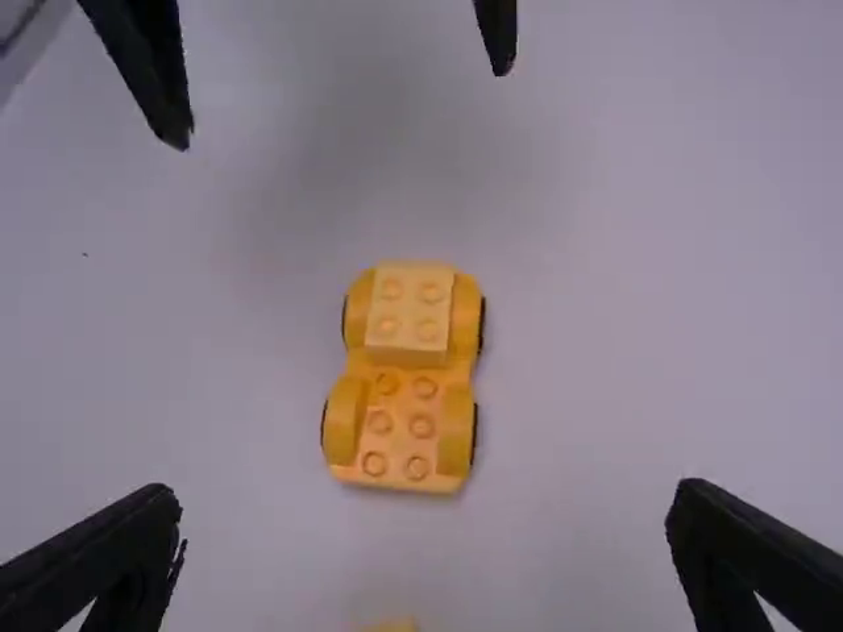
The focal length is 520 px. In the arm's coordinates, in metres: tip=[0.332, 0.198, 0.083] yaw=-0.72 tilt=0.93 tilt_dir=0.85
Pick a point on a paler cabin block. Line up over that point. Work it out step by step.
Paler cabin block: pixel (410, 310)
Spot straight below the gripper: (428, 551)
Offset right in the picture ≈ -0.006 m
Offset up in the picture ≈ 0.085 m
Picture right, in the arm's axes = (cos(yaw), sin(yaw)) = (cos(-0.72), sin(-0.72)) = (0.752, -0.659)
Picture up, in the arm's axes = (-sin(yaw), cos(yaw)) = (0.659, 0.752)
Move = offset right × picture right + offset up × picture up = -0.006 × (0.752, -0.659) + 0.085 × (0.659, 0.752) = (0.052, 0.068) m
Target = tip + move = (0.332, 0.198) + (0.052, 0.068) = (0.384, 0.266) m
Length of the move = √(0.052² + 0.068²) = 0.086 m
Lined up before moving (within 0.02 m)? 0.086 ≥ 0.02, so no
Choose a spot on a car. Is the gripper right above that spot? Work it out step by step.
Car: pixel (402, 410)
Spot straight below the gripper: (428, 551)
Offset right in the picture ≈ -0.010 m
Offset up in the picture ≈ 0.049 m
Picture right, in the arm's axes = (cos(yaw), sin(yaw)) = (cos(-0.72), sin(-0.72)) = (0.752, -0.659)
Picture up, in the arm's axes = (-sin(yaw), cos(yaw)) = (0.659, 0.752)
Move = offset right × picture right + offset up × picture up = -0.010 × (0.752, -0.659) + 0.049 × (0.659, 0.752) = (0.025, 0.043) m
Target = tip + move = (0.332, 0.198) + (0.025, 0.043) = (0.357, 0.241) m
Length of the move = √(0.025² + 0.043²) = 0.050 m
Lined up (within 0.02 m)? 0.050 ≥ 0.02, so no
